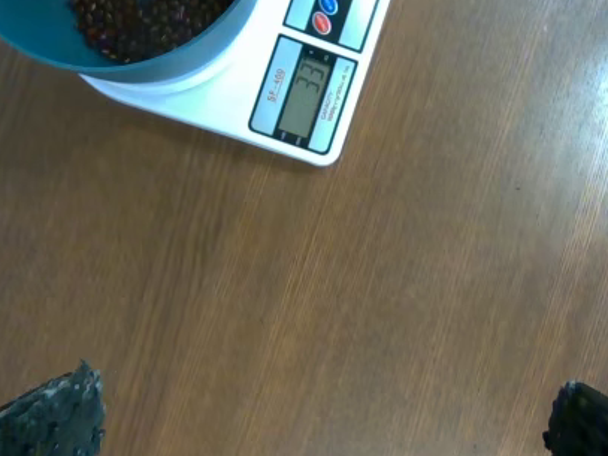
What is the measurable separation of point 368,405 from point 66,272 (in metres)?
0.226

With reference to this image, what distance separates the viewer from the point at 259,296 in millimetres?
332

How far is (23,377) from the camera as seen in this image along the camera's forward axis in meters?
0.341

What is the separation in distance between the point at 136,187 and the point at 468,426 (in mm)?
278

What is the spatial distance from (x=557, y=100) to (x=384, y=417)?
24.8 centimetres

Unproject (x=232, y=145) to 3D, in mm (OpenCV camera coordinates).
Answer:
(-49, -57, 343)

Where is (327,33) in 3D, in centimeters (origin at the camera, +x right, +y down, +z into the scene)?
(1.6, -13.0, 32.5)

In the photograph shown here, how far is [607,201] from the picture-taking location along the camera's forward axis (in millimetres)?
319

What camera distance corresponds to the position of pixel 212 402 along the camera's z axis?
329 millimetres

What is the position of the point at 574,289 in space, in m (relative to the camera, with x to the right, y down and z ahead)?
(0.183, 0.041, 0.316)

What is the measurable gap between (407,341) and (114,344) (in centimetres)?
19.9

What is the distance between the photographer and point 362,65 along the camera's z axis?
325mm

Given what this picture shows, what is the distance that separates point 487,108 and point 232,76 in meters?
0.176

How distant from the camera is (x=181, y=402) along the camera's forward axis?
331mm

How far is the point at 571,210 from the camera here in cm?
32.0

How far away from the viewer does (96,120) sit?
1.157 ft

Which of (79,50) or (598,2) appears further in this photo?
(598,2)

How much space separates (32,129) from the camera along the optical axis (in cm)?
35.6

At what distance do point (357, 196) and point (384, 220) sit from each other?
0.025 m

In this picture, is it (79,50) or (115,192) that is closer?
(79,50)
